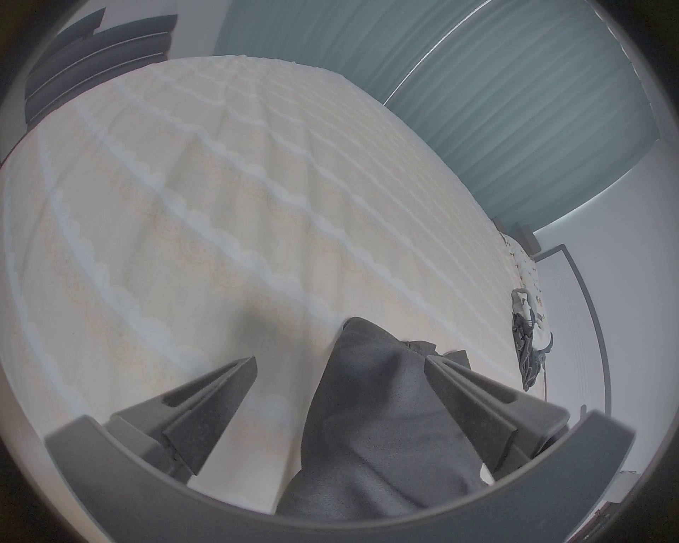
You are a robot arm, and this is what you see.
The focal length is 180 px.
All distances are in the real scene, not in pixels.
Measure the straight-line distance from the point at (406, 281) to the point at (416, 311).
Around 4 cm.
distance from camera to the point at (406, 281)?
I'd estimate 21 cm.
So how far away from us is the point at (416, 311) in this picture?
Looks like 20 cm.
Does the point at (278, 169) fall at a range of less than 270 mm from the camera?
Yes
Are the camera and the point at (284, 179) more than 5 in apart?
Yes
